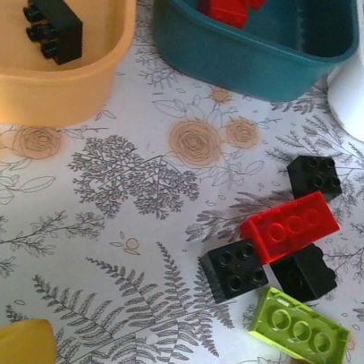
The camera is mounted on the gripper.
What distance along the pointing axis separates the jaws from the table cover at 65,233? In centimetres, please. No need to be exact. Close to 11 cm.
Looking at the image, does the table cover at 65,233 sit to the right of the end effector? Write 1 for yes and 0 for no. 0
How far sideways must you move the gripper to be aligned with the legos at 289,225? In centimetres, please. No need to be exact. 4 cm to the right, roughly.
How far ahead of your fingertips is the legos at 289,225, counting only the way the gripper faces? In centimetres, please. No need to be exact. Still 14 cm.
